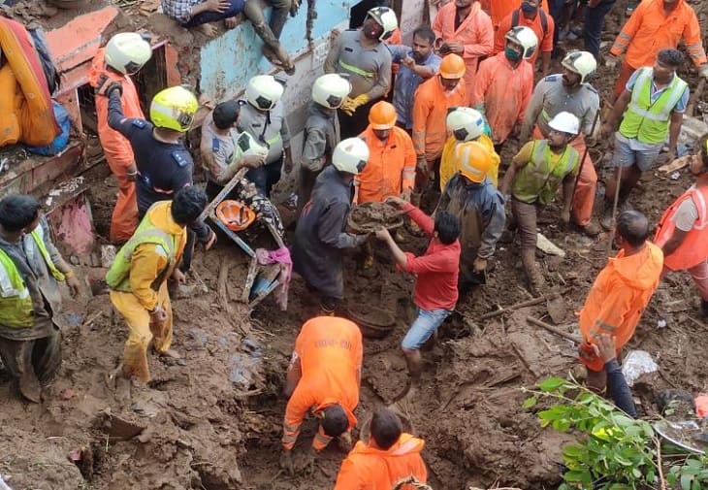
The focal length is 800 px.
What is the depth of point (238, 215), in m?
7.141
